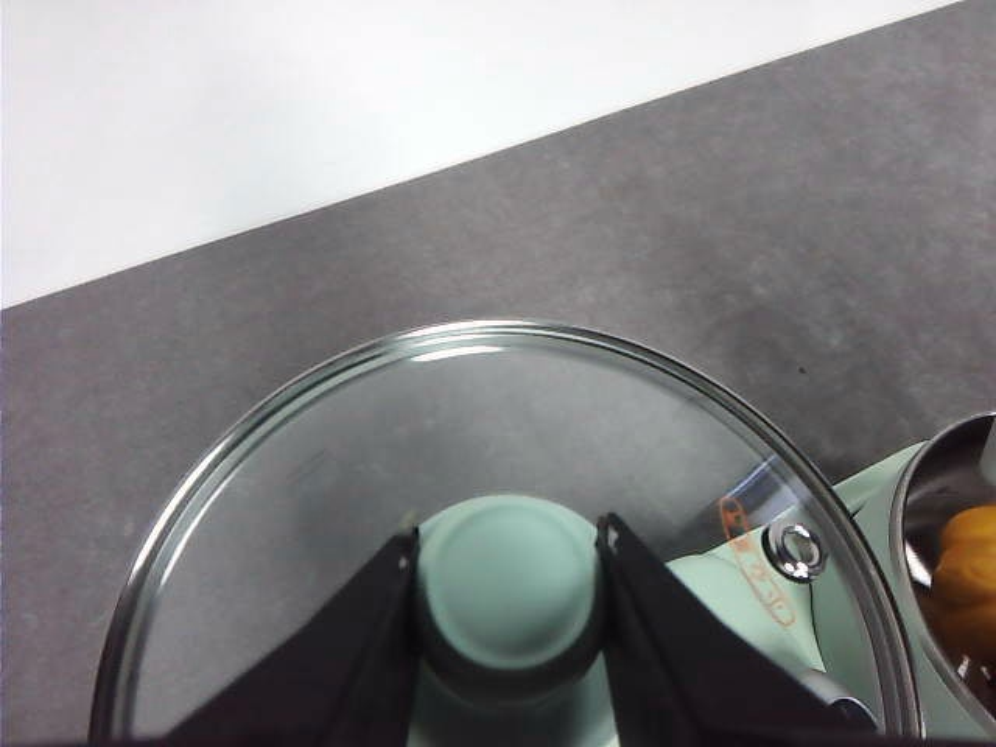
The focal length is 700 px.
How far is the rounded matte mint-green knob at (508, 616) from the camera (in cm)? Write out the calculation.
True size ≈ 2.9 cm
Opposite edges: (508, 495), (508, 701)
Size in pixels = 701 − 495 = 206 px
Distance = focal length × true size ÷ size in pixels = 700 × 2.9 ÷ 206 = 9.9 cm
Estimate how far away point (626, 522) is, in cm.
16.2
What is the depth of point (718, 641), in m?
0.080
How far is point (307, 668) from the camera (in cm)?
7.8
